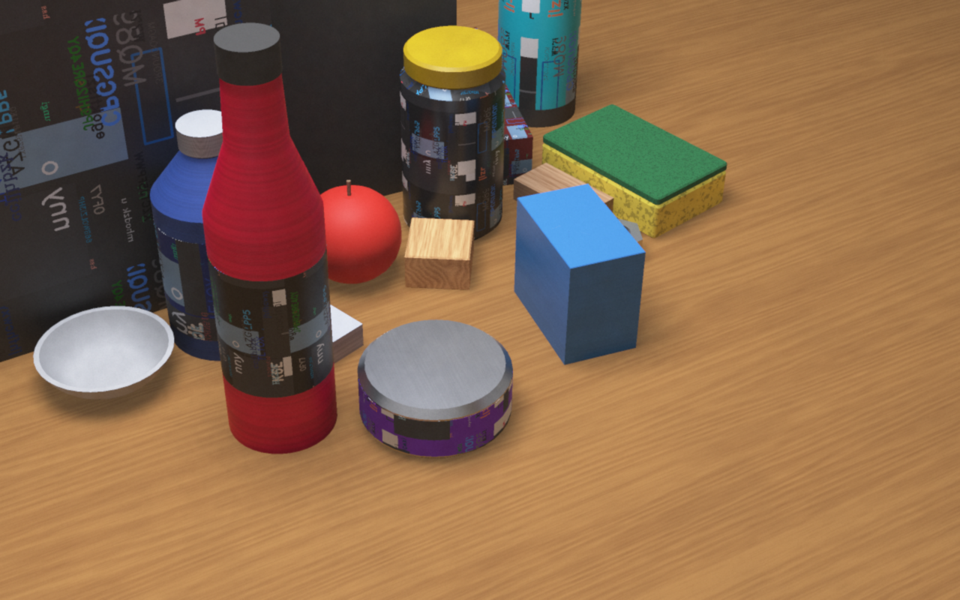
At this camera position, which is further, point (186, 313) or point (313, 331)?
point (186, 313)

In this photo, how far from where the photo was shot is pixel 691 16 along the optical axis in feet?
3.91

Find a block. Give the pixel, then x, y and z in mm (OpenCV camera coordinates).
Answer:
(578, 273), at (55, -15, 773)

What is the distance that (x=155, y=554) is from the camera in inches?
27.09

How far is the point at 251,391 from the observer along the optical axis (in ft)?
2.37

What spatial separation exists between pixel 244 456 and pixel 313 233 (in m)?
0.14

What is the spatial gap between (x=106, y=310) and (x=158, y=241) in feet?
0.21

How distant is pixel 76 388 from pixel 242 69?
0.23m

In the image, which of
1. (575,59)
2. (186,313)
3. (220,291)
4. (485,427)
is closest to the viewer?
(220,291)

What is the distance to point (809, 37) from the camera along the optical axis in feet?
3.81

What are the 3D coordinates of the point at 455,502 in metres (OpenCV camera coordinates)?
(-0.013, 0.105, 0.720)

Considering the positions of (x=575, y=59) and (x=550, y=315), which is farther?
(x=575, y=59)

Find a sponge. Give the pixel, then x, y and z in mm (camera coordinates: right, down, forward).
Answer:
(637, 168), at (106, -88, 927)

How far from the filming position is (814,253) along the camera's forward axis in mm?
907

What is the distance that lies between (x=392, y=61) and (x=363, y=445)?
0.28m

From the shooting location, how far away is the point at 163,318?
33.16 inches

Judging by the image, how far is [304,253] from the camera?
68.0 centimetres

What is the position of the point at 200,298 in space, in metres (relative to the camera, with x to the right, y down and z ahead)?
(-0.158, -0.001, 0.783)

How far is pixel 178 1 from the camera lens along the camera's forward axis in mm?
747
